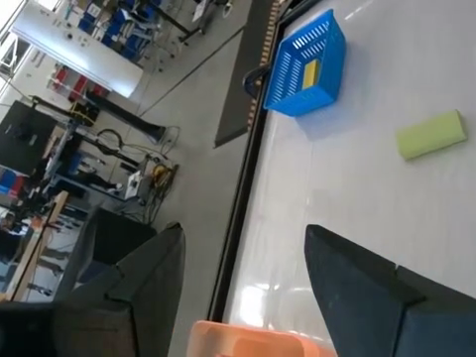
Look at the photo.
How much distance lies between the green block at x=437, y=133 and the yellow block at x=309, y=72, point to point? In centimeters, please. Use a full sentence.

The distance separating the green block at x=437, y=133 and the yellow block at x=309, y=72 is roughly 26.9 cm.

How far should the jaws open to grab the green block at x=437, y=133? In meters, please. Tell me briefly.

The green block at x=437, y=133 is approximately 0.033 m in width.

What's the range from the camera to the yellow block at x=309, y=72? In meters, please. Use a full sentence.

Relative to the camera, the yellow block at x=309, y=72 sits at a depth of 0.546 m.

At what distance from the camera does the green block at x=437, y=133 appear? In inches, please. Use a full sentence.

The distance from the camera to the green block at x=437, y=133 is 12.7 in.

